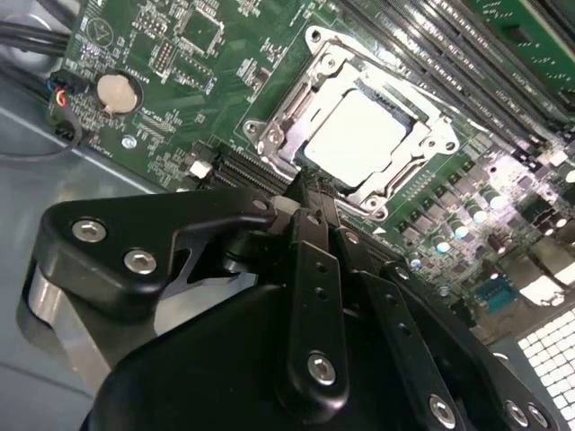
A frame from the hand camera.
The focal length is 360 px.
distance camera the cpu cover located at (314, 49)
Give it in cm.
The camera is 17.0cm from the cpu cover located at (314, 49).
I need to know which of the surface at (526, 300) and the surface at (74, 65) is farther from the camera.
The surface at (526, 300) is further.
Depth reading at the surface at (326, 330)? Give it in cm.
7.2cm from the camera.
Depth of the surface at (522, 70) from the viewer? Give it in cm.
17.2cm.
